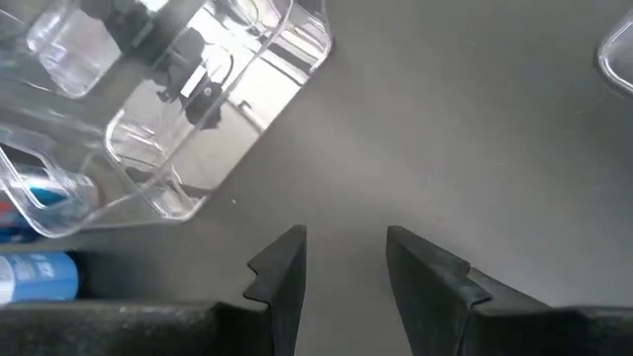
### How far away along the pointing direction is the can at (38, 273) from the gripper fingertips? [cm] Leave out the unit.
13.1

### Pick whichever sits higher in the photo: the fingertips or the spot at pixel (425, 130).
the spot at pixel (425, 130)

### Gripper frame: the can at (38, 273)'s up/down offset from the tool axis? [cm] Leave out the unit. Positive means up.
-11.5

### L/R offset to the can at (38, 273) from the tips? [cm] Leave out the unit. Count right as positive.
-25.0

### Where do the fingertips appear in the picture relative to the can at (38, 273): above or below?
above

